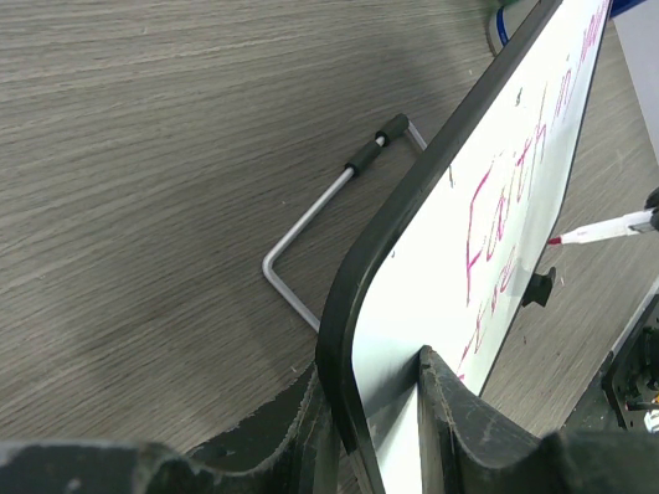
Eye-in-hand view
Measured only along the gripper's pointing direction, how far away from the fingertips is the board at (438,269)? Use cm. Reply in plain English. Along the tool axis, the board sits beyond the tool tip by 1.3cm.
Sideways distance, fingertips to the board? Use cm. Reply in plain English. To line the gripper up with the board, it needs to move 1.8cm to the right.
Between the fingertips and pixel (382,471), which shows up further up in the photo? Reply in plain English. In the photo, the fingertips appear further up.
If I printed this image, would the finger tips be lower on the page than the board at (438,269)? Yes.
